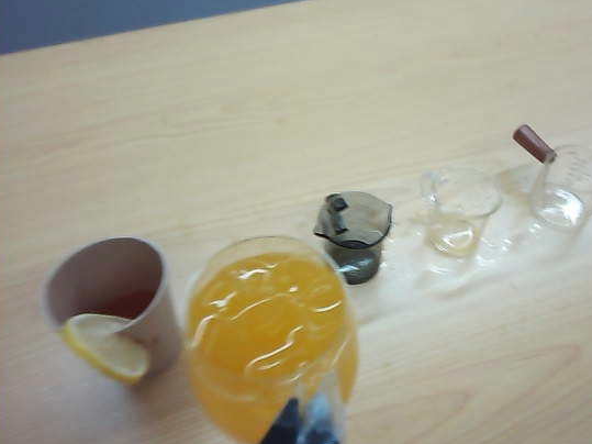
the way the lemon slice has to move sideways to be horizontally centred in the shot: right.
To get the cup at (x=114, y=276) to the position of the lemon slice at (x=121, y=358), move it in camera terms 3.6 centimetres right, 4.0 centimetres down and 6.7 centimetres back.
